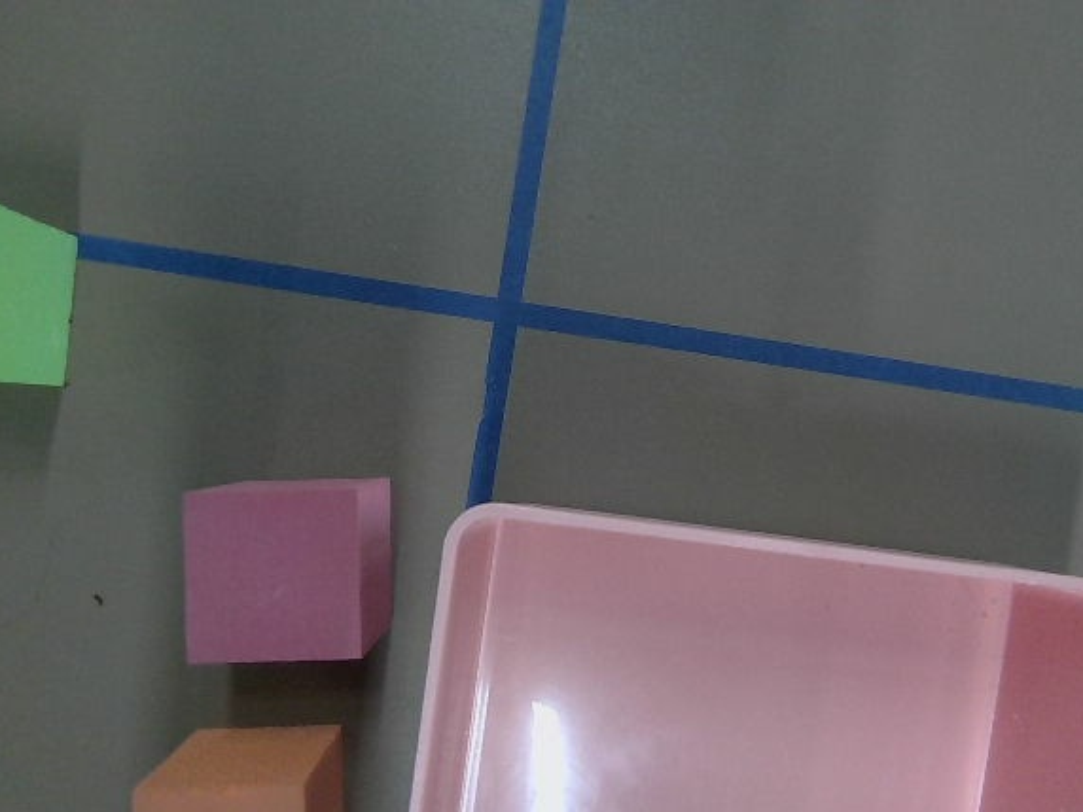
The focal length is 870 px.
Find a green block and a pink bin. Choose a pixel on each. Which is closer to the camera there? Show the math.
Green block: at (29, 254), depth ~ 32.4 cm
Pink bin: at (680, 718), depth ~ 37.6 cm
Comparison: 32.4 < 37.6
Answer: green block
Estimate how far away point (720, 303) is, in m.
0.371
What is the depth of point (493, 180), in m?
0.363
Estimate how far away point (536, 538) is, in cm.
36.9
